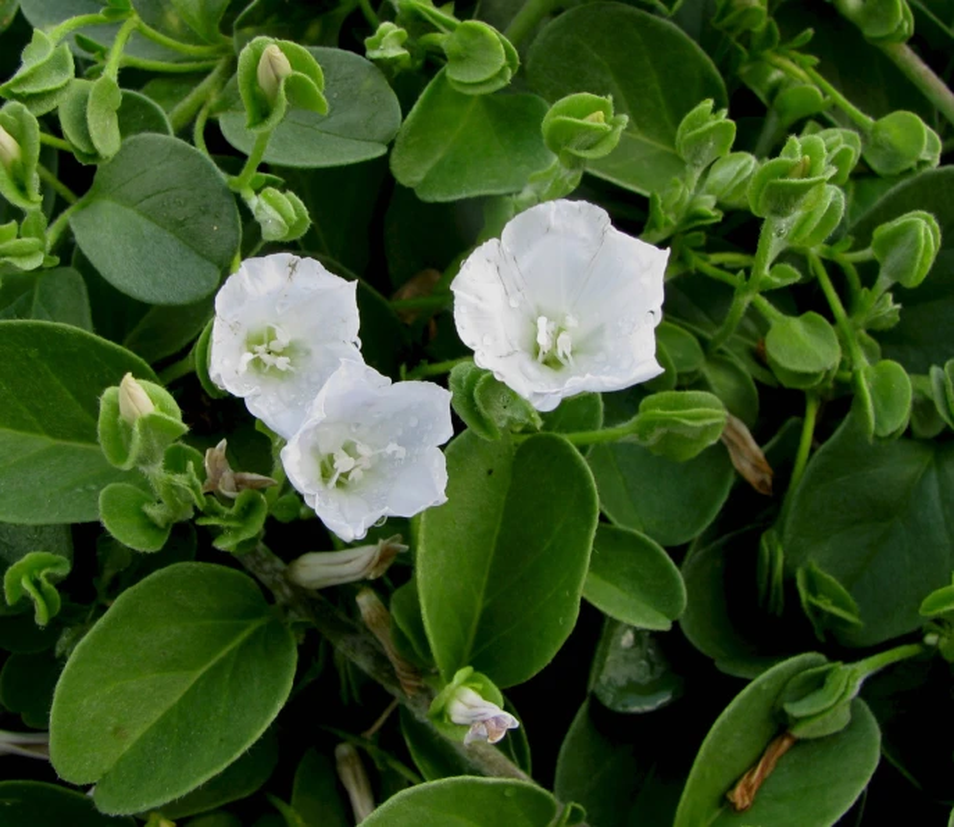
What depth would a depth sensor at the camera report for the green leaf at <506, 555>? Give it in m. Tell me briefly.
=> I'd say 0.180 m.
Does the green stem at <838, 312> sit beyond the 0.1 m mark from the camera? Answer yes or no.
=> Yes.
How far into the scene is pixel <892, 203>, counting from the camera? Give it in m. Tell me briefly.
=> Approximately 0.204 m.
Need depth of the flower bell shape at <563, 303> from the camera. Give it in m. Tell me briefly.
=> About 0.177 m from the camera.
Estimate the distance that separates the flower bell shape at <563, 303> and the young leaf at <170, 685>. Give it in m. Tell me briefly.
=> Estimated: 0.058 m.
